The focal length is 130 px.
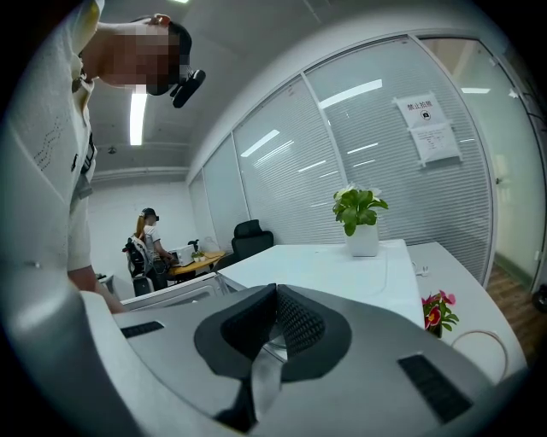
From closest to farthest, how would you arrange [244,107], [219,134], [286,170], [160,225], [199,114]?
[286,170] < [244,107] < [219,134] < [199,114] < [160,225]

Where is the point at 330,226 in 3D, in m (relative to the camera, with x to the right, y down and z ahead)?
(0.450, 0.059, 0.989)

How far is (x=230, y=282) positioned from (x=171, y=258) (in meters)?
1.92

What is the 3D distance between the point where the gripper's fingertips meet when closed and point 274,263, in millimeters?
243

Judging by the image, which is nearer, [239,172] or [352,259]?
[352,259]

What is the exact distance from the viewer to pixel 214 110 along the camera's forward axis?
176.3cm

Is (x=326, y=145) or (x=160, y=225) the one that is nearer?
(x=326, y=145)

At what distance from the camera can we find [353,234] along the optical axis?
213mm

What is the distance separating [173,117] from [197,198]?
195.1 centimetres

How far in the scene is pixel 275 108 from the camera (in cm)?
109.4

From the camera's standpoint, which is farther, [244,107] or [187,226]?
[187,226]

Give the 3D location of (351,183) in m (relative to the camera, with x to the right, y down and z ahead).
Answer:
(0.552, -0.260, 0.824)

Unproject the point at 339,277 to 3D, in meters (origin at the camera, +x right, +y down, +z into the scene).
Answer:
(0.110, 0.099, 0.192)

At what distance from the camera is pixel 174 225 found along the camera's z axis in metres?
2.76

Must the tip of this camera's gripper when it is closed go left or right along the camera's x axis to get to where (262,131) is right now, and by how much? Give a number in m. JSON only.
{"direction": "left", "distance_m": 0.121}

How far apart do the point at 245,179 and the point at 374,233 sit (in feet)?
5.02

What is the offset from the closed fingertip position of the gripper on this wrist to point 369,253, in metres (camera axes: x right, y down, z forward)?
(0.194, 0.015, 0.108)

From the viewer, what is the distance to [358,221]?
0.658ft

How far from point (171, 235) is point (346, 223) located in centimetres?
366.2

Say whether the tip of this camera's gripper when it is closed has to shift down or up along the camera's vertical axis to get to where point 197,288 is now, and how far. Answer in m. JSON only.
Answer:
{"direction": "down", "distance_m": 0.146}

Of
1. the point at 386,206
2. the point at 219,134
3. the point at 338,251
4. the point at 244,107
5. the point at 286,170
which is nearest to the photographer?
the point at 386,206

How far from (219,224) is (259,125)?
165.5 cm

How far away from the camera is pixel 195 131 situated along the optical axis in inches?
92.74

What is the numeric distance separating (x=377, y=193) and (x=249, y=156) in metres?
1.50

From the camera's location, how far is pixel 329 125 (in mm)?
826

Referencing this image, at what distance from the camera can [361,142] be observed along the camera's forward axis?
28.36 inches

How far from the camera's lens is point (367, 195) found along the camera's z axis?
0.19m
